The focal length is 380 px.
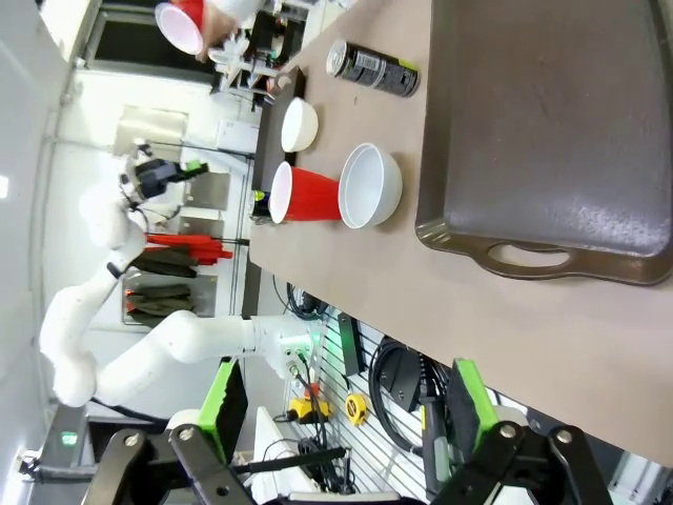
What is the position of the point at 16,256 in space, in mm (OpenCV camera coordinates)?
(-3073, -44, 2670)

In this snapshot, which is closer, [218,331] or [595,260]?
[595,260]

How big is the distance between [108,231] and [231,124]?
3.75m

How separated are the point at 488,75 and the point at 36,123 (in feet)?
13.38

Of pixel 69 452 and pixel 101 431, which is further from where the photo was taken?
pixel 101 431

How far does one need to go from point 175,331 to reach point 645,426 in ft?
2.98

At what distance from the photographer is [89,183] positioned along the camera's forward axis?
3.53 m

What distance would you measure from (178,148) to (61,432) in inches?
135.46

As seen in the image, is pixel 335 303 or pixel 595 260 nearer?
pixel 595 260

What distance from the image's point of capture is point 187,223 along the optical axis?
4064 millimetres

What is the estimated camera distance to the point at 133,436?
0.289 feet

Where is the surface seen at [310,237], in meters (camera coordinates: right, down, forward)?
(-0.061, -0.046, 0.743)

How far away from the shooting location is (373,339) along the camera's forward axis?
780mm

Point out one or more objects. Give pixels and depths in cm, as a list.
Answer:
- red cup [311, 195]: 57.3 cm

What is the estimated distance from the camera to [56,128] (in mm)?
3208

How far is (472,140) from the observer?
373mm

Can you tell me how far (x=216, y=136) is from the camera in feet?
13.43

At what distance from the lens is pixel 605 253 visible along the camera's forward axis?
0.24 metres
